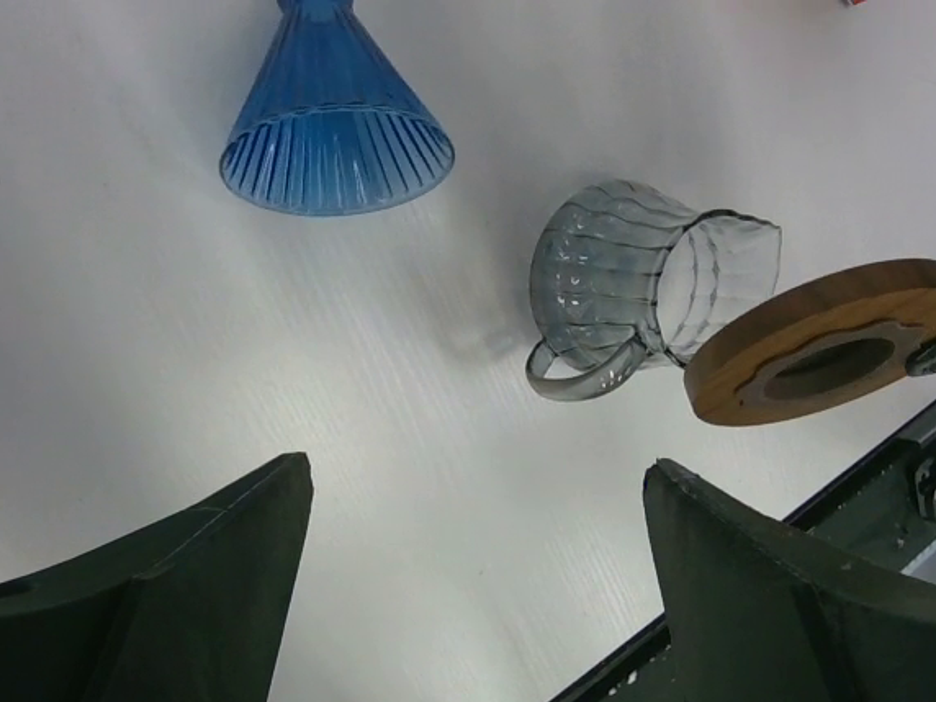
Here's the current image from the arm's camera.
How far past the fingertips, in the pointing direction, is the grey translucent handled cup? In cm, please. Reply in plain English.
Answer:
About 16.2 cm.
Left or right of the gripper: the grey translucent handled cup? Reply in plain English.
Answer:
I'd say right.
